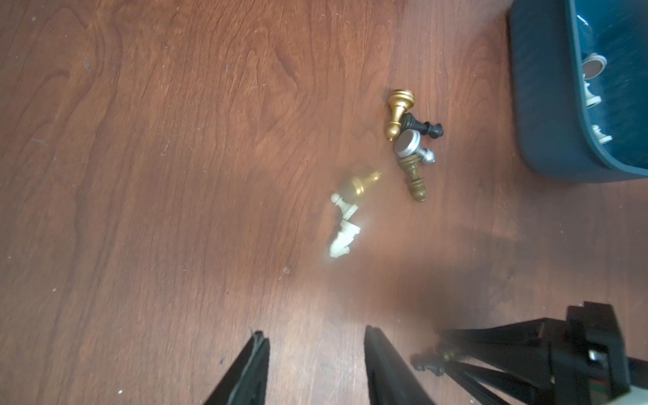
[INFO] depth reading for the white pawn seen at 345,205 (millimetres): 202
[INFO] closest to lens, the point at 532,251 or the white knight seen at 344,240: white knight seen at 344,240
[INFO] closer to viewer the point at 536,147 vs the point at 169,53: point at 169,53
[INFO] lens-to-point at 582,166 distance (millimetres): 223
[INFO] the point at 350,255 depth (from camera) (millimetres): 206
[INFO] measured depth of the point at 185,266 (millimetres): 174
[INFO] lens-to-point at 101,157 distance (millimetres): 171
